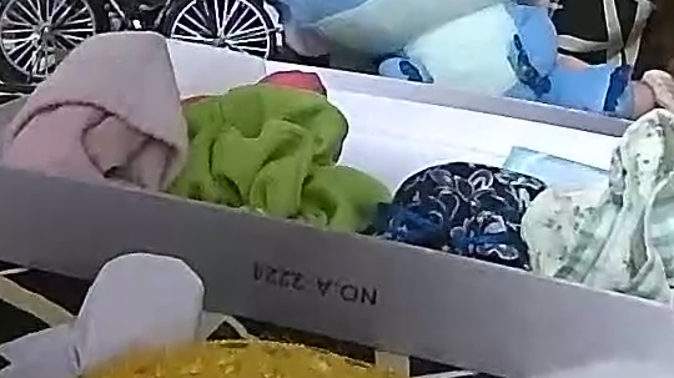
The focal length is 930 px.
### The pink cloth near (101,117) is the destination. Which way should the dark blue scrunchie near (459,212) be pushed: left or right?
[A] left [B] right
A

### When the white box near (477,303) is moved to the checked scrunchie near (639,216), does it go right or left in the photo?
[A] left [B] right
B

### right or left: where does the small white fabric bow have to go to get to the dark blue scrunchie near (459,212)?
[A] right [B] left
A

### To be placed on the small white fabric bow, does the pink cloth near (101,117) have to go down or up in the frame?
[A] up [B] down
B

### In the wrist camera image, which vertical direction is the checked scrunchie near (639,216) from the white box near (477,303)? Select down or up.
[A] down [B] up
B

### The small white fabric bow is fixed in place; which horizontal direction should the green scrunchie near (263,155) be shifted to reach it?
[A] right [B] left
B

### For reaching the checked scrunchie near (639,216), does the green scrunchie near (263,155) go up or down in the picture?
[A] up [B] down
B

